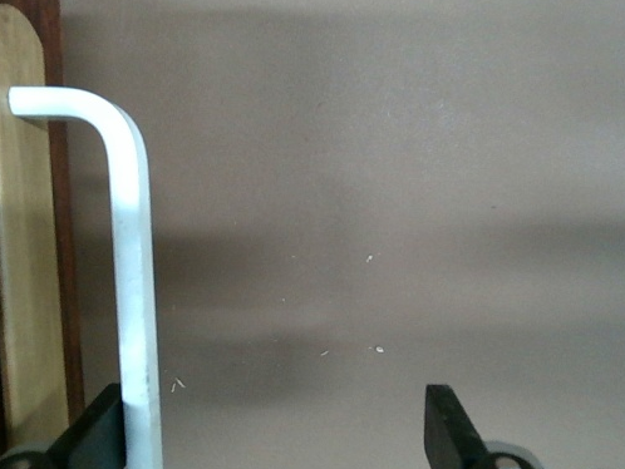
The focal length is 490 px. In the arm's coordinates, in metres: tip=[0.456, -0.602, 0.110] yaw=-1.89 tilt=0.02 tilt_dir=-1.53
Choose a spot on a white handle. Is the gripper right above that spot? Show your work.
White handle: at (30, 102)
Spot straight below the gripper: (292, 319)
Gap right in the image ≈ -0.065 m
Gap up in the image ≈ 0.101 m
Image right, in the arm's axes = (cos(yaw), sin(yaw)) = (cos(-1.89), sin(-1.89)) = (-0.314, -0.949)
Image up, in the arm's axes = (-sin(yaw), cos(yaw)) = (0.949, -0.314)
Move = gap right * image right + gap up * image up = -0.065 * (-0.314, -0.949) + 0.101 * (0.949, -0.314) = (0.116, 0.030) m
Target = tip + move = (0.456, -0.602) + (0.116, 0.030) = (0.572, -0.572) m
Distance to move = sqrt(0.116^2 + 0.030^2) = 0.120 m
Lined up (within 0.02 m)? 0.120 >= 0.02, so no
